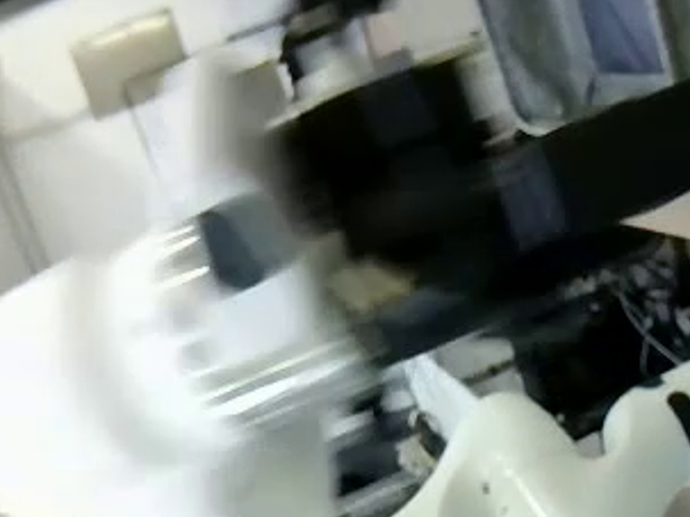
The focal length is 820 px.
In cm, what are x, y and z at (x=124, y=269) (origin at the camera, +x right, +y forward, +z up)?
(-7.3, 27.1, -0.3)

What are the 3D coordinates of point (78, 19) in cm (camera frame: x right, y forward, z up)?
(-198.4, 582.0, 177.1)

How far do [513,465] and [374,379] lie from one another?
51.7 cm

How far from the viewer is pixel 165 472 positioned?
277 millimetres

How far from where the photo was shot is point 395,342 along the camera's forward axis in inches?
10.02

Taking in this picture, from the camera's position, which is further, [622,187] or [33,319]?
[33,319]

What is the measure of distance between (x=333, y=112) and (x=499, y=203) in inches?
2.60

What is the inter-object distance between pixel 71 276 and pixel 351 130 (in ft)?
0.357

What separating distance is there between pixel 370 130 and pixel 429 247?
0.152 ft

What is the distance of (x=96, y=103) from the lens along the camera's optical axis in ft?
19.551

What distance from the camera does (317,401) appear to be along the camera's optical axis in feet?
0.879

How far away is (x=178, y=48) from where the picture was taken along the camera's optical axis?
6030mm

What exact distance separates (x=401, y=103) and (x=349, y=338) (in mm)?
78

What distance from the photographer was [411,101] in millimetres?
269

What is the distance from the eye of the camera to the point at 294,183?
25.9cm

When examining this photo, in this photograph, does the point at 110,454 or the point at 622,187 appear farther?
the point at 110,454

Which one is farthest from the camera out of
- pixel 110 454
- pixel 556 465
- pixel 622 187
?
pixel 556 465

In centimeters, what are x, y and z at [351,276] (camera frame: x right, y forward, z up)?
(0.2, 25.9, -0.6)

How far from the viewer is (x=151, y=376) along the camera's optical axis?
0.267 meters

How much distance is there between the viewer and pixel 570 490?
2.282 feet

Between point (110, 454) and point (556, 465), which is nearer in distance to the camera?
point (110, 454)

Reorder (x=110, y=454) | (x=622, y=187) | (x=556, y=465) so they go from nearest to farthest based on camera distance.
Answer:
(x=622, y=187)
(x=110, y=454)
(x=556, y=465)

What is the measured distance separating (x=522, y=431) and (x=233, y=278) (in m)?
0.588
